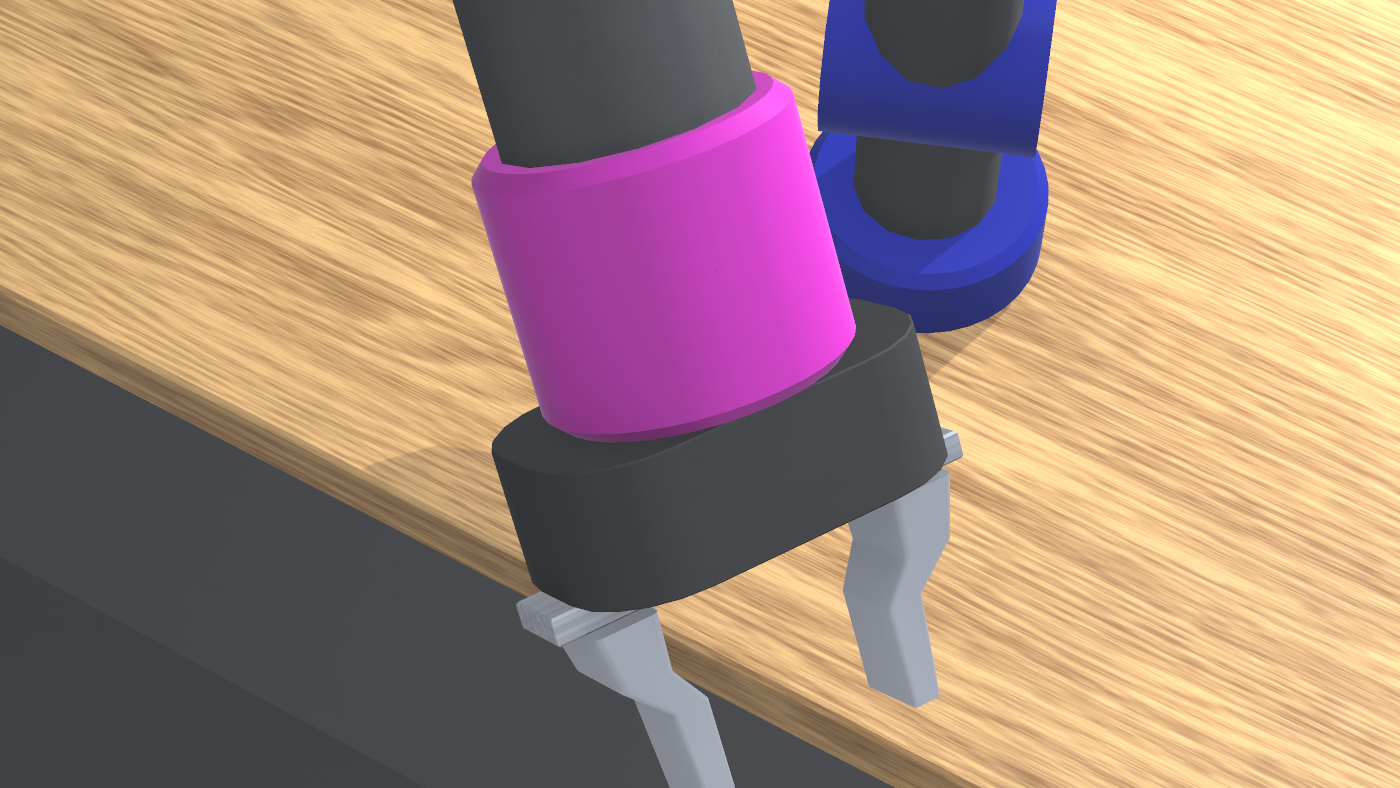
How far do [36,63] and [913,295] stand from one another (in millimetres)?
345

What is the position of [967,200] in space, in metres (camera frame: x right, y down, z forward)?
(0.090, -0.065, 0.990)

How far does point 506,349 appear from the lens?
1023 millimetres

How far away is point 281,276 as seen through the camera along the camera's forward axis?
3.413ft

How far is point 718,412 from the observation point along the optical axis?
0.535 metres

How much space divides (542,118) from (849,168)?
19.67 inches

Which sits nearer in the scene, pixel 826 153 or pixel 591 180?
pixel 591 180

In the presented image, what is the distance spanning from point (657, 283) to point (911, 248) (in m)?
0.483

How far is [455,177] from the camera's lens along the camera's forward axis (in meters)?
1.062

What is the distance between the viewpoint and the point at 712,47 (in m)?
0.530

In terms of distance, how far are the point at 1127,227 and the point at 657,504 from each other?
1.784 ft

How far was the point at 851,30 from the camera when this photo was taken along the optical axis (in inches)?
36.34

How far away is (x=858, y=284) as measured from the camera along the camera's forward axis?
1.008 meters

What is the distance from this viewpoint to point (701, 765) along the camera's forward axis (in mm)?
568

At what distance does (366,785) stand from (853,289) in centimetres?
101.5

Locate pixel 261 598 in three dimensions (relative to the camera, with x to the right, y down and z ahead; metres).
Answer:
(-0.302, 0.141, 2.017)

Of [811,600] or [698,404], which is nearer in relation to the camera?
[698,404]

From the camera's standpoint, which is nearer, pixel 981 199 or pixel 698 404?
pixel 698 404

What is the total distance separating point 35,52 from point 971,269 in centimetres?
36.4

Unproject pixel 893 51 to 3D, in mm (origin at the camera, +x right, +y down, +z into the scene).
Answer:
(60, -107, 914)

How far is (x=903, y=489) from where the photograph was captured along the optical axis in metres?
0.559
